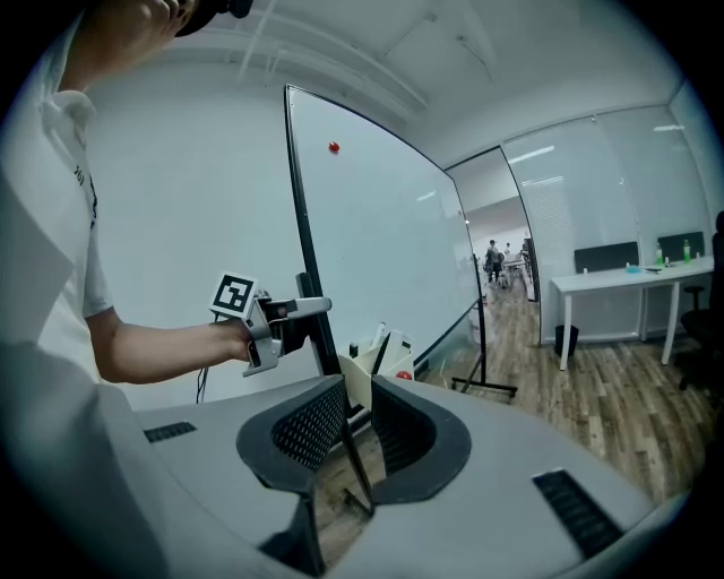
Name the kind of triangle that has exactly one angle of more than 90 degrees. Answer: It is an obtuse triangle.
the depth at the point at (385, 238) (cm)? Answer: 43.5 cm
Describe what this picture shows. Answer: A fisheye view shows a person in a white top reaching out with a hand-held gripper that bears a black-and-white square marker, beside a large framed whiteboard in an office, with a white desk and monitors off to the right.
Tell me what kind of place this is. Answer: It is an office-like room with white walls, glass partitions and a wood-look floor.
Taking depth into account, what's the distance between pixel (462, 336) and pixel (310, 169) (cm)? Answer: 227.3 cm
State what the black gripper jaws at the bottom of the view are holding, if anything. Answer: The jaws are open and don't appear to be holding anything.
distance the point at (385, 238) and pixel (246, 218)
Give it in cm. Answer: 86.3 cm
